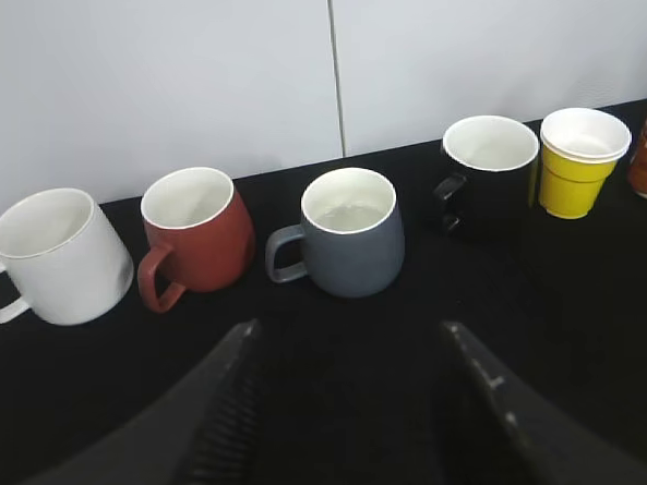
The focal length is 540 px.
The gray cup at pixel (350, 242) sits 0.418 m from the camera.
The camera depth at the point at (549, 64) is 0.588 m.
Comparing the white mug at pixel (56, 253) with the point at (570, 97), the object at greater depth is the point at (570, 97).
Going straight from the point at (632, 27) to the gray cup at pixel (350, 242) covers 0.422 m.
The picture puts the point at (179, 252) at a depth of 0.452 m.
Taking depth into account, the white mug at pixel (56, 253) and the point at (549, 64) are 0.529 m apart.
